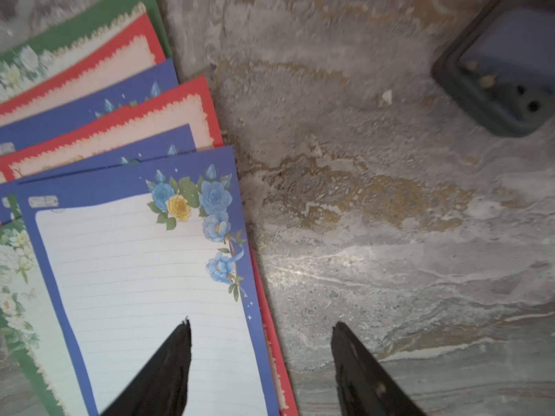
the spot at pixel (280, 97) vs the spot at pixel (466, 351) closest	spot at pixel (280, 97)
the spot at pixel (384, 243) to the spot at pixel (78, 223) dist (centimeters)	20.9
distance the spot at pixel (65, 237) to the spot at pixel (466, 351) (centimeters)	28.5
